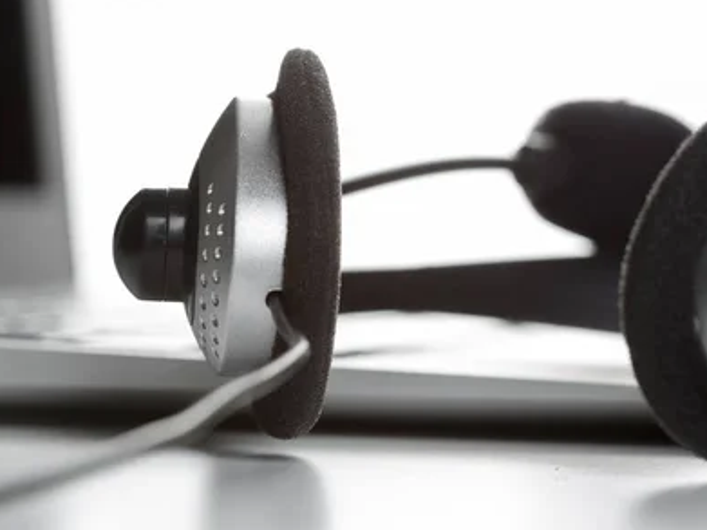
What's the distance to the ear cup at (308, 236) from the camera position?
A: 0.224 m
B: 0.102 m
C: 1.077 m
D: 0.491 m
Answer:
A
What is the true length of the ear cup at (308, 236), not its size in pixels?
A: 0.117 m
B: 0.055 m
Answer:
B
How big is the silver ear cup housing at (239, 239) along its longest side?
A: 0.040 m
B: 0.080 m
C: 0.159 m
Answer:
A
